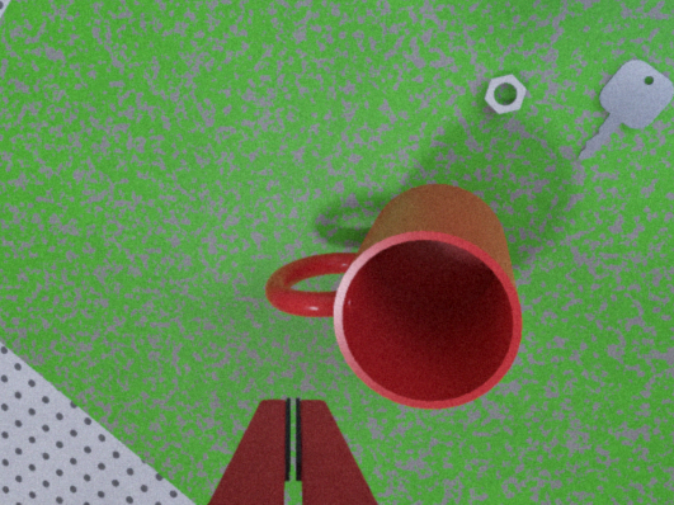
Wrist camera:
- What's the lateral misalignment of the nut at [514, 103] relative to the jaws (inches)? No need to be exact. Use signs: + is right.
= 4
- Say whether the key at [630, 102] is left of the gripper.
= nope
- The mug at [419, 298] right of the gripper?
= yep
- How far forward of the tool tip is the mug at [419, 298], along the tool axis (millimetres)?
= 218
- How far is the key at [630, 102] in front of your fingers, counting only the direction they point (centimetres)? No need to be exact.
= 20
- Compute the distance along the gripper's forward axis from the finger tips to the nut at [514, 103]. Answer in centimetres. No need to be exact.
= 20
